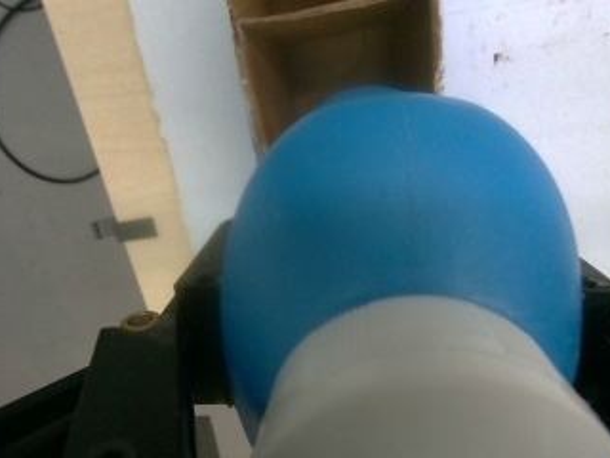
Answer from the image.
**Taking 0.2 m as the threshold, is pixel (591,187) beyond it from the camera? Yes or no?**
Yes.

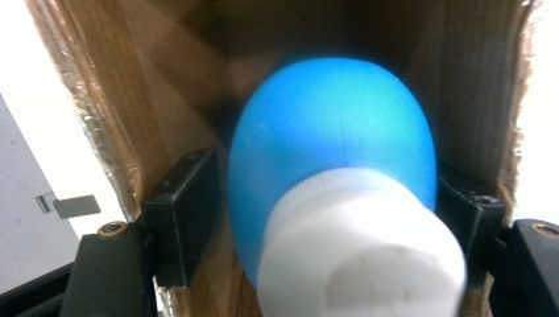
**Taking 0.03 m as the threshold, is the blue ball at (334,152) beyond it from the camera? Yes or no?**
Yes.

